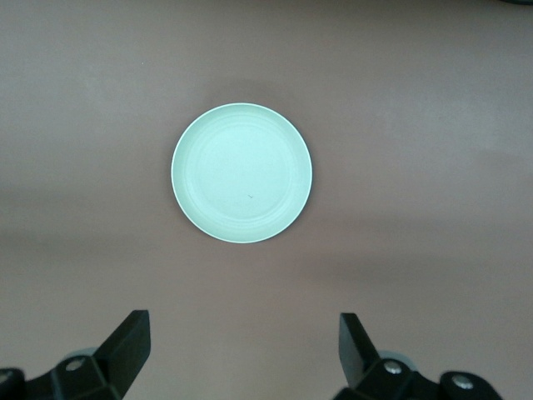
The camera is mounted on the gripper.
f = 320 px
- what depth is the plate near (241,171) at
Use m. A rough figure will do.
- 0.54 m.
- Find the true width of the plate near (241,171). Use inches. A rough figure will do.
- 9 in.
